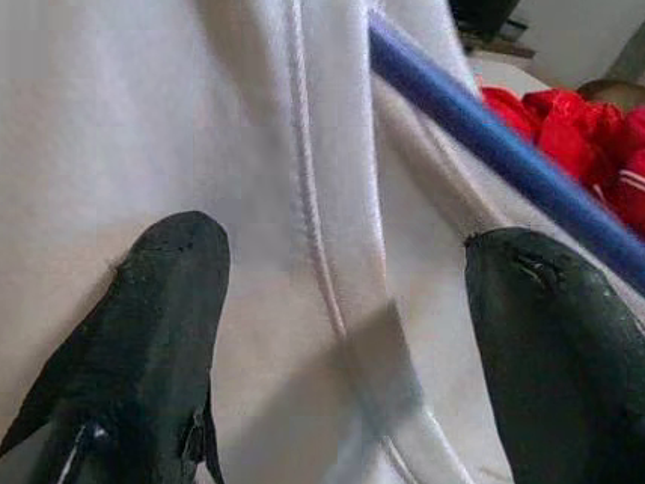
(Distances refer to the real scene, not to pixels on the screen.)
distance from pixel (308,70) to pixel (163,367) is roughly 2.1 inches
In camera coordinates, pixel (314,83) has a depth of 3.9 inches.
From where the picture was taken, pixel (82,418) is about 2.4 inches away.
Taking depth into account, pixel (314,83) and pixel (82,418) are 2.5 inches apart.
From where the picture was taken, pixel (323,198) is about 4.1 inches away.
